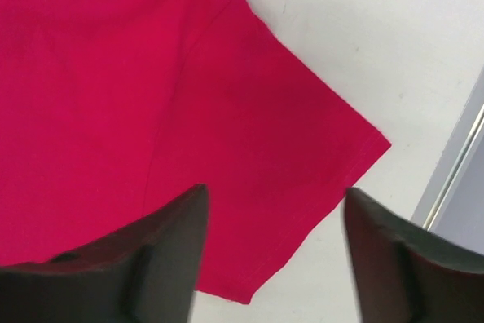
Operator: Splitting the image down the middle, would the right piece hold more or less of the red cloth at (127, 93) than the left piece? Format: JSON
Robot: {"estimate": "less"}
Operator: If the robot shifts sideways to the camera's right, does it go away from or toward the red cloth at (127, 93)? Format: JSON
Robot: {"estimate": "away from"}
